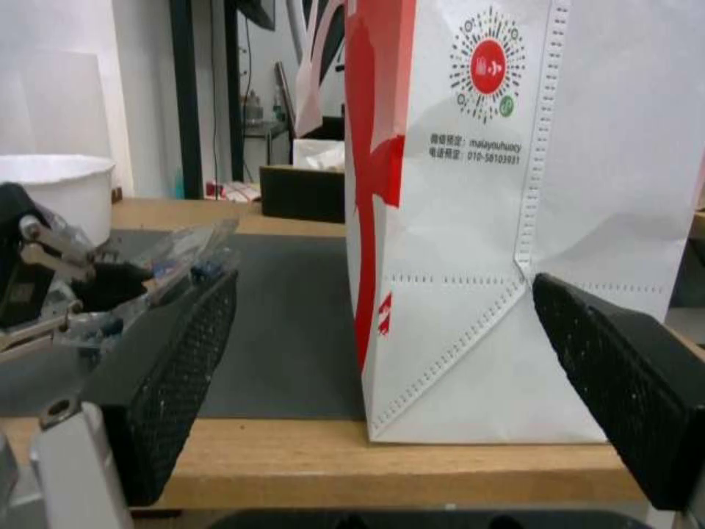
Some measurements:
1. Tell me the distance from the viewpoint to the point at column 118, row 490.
64 millimetres
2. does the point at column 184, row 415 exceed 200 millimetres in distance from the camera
no
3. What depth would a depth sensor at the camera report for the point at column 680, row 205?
189 millimetres
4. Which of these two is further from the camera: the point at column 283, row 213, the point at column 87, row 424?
the point at column 283, row 213
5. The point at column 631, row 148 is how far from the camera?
183 millimetres
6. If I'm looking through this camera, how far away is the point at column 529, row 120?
182 millimetres
